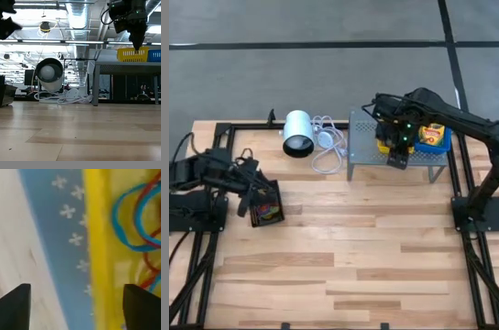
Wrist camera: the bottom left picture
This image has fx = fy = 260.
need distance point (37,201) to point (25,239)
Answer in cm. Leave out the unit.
16.8
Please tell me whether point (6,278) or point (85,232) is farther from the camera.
point (6,278)
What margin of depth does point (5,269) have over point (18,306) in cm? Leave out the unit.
22.9
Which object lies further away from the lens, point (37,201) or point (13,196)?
point (13,196)
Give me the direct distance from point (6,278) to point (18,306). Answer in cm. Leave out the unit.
24.4
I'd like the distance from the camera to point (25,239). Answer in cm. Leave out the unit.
30.1
